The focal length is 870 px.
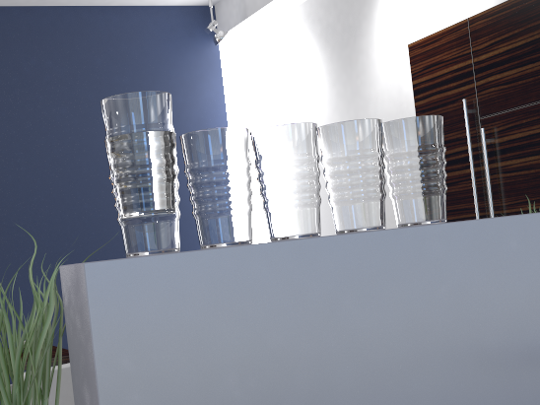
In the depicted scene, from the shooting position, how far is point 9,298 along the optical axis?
22.6ft

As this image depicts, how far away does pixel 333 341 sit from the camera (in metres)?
0.89

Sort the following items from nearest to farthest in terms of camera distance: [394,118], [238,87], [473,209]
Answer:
[473,209], [394,118], [238,87]

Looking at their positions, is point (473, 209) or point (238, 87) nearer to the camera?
point (473, 209)

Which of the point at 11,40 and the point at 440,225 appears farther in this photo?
the point at 11,40

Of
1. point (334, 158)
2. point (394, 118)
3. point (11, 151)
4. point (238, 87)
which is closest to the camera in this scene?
point (334, 158)

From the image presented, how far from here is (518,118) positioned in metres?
5.05

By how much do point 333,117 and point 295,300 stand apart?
6080mm

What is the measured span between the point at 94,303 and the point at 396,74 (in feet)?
18.1

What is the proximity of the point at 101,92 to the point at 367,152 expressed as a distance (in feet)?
22.0

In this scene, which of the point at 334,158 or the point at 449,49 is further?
the point at 449,49

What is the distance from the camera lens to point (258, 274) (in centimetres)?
86

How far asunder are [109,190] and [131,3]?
5.35ft

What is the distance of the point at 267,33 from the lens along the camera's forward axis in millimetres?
7752

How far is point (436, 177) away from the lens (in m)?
0.99

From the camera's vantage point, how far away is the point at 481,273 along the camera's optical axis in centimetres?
98

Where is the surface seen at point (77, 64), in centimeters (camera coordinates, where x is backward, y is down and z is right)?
(-734, -117, -163)

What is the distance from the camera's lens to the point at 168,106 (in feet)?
2.82

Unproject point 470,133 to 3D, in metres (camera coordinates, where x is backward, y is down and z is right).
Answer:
(-5.41, -0.41, 1.19)

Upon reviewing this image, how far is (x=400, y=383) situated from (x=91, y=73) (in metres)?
6.80

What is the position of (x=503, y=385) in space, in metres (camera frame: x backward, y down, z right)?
(-0.98, 0.20, 0.25)

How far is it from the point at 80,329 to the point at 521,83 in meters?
4.54

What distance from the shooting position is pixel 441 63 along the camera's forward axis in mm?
5600
